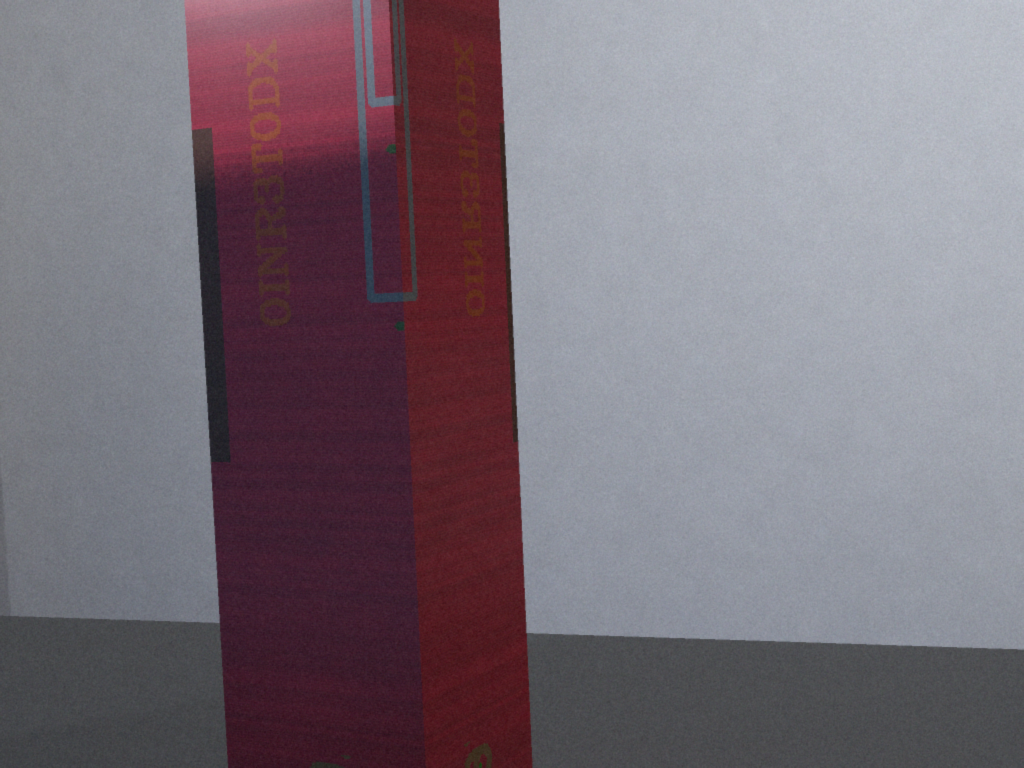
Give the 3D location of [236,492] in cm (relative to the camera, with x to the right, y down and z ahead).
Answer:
(-5.1, 2.0, 28.3)

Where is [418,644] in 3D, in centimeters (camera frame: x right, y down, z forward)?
(-1.6, 4.6, 26.6)

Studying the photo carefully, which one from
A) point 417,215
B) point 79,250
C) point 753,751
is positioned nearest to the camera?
point 417,215

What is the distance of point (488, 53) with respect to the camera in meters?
0.289

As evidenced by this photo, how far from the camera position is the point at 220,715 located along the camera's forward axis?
447mm

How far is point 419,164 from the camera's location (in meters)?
0.267

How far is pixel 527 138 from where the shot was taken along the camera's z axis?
272.7cm

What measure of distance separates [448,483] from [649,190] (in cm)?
240.6

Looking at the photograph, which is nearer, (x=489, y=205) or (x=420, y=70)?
(x=420, y=70)

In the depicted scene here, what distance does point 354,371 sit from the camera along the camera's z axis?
268 mm

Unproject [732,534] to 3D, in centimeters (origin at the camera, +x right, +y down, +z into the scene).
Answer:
(38.1, 26.0, 262.7)

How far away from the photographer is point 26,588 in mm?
3283

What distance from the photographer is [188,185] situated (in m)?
3.033

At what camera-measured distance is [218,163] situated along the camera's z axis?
0.279 metres

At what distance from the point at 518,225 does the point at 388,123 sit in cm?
249.8

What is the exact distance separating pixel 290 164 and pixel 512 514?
80 millimetres

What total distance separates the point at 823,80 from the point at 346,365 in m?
2.353

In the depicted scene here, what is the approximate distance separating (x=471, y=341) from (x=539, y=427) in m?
2.480

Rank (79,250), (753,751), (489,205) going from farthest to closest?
(79,250) → (753,751) → (489,205)

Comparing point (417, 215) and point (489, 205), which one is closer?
point (417, 215)

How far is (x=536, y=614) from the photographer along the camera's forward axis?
9.158 ft

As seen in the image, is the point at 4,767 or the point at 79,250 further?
the point at 79,250

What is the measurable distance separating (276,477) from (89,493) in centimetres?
304.3
